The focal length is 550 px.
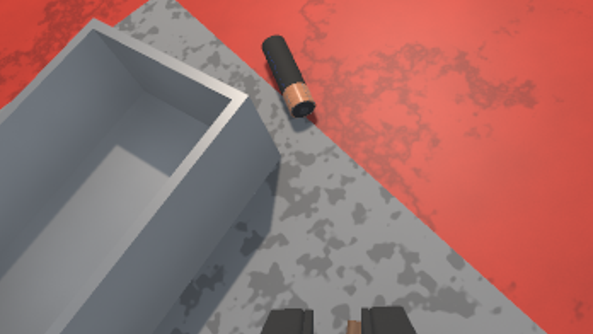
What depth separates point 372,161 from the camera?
0.912 feet

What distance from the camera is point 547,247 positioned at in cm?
24.0

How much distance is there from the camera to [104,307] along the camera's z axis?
225 mm

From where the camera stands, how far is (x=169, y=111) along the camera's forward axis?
315 millimetres

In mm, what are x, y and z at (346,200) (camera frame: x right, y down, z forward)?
(25, 16, 271)

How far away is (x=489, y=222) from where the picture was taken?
25.1 cm

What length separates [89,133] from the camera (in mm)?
308

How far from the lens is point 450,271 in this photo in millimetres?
244

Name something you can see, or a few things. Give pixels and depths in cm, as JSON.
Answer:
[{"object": "bin", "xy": [62, 222], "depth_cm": 29.8}, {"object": "battery", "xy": [288, 77], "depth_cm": 29.4}]

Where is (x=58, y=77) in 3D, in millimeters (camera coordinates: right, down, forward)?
(-114, -43, 276)

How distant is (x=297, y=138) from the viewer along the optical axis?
0.292 metres
